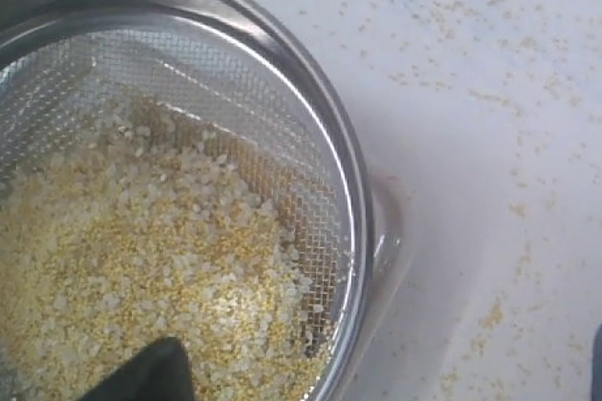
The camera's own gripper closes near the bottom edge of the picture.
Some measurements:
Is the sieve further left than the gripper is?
yes

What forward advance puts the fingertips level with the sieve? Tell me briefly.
About 6.8 in.

